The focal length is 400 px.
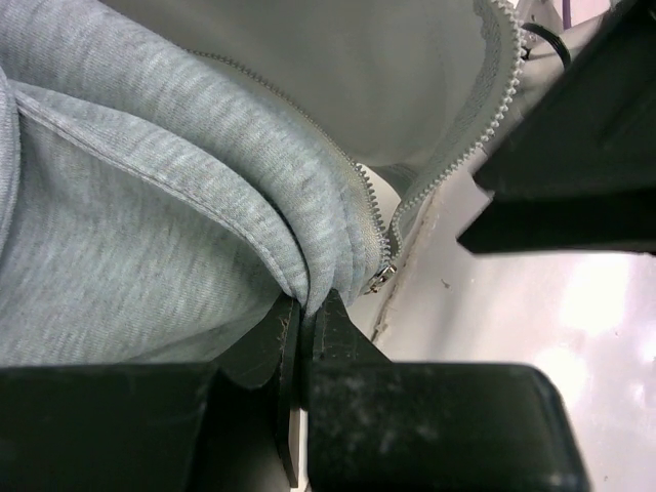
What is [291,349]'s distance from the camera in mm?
93

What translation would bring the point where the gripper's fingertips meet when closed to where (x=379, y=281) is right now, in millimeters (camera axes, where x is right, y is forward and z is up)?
(27, 19, 4)

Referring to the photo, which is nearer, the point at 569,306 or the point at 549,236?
the point at 549,236

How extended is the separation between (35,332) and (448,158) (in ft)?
0.493

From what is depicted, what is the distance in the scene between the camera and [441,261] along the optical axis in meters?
0.316

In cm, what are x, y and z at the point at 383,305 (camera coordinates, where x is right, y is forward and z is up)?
(3.7, 28.8, -4.3)

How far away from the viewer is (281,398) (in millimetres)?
77

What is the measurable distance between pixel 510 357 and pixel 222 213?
12.91 inches

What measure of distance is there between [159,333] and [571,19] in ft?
1.685

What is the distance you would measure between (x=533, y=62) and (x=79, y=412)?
1.340 feet

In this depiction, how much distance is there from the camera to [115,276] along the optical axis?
0.134m

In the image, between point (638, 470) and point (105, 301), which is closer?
point (105, 301)

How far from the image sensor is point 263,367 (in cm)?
7.6

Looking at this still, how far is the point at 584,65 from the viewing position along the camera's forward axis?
0.115 metres

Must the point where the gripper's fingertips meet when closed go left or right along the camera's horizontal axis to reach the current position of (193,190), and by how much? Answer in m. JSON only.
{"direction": "left", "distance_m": 0.034}

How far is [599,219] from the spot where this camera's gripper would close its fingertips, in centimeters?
12.5

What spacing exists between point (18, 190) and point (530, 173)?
16.4 centimetres

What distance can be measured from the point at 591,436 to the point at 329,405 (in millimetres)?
526

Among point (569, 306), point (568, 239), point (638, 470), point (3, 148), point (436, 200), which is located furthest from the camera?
point (638, 470)

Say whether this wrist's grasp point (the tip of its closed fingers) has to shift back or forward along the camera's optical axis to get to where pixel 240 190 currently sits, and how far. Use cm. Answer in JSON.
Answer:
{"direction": "back", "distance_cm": 2.8}

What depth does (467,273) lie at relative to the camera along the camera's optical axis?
1.089 ft

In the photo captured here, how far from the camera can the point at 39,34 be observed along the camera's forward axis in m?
0.121

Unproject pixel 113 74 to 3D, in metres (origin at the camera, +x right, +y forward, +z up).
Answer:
(-0.067, 0.123, 0.053)

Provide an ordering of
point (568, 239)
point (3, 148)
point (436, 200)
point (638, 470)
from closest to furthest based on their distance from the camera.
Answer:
1. point (3, 148)
2. point (568, 239)
3. point (436, 200)
4. point (638, 470)

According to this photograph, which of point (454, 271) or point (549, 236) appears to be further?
point (454, 271)

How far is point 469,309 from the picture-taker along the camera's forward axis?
0.332 metres

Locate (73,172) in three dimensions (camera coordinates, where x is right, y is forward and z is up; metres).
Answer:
(-0.082, 0.126, 0.023)
